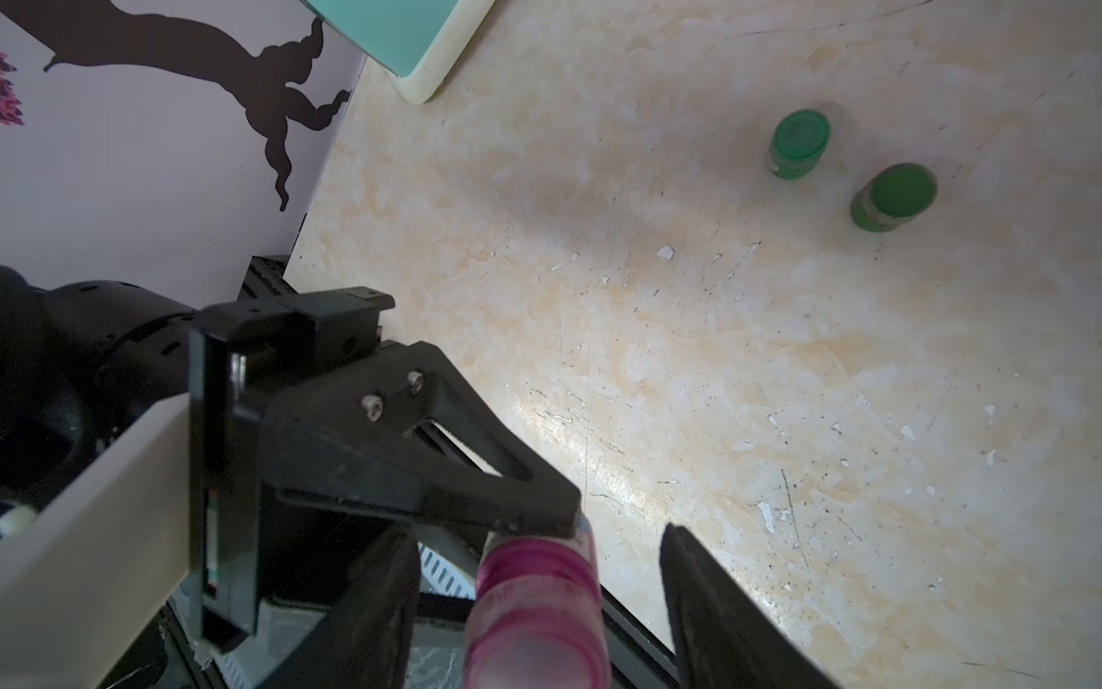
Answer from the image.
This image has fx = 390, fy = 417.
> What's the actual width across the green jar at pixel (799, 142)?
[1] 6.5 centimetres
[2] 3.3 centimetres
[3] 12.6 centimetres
2
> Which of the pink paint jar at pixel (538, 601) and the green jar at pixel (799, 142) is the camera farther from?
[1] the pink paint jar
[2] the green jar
2
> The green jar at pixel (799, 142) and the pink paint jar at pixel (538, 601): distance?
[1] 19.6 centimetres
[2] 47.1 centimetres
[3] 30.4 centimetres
3
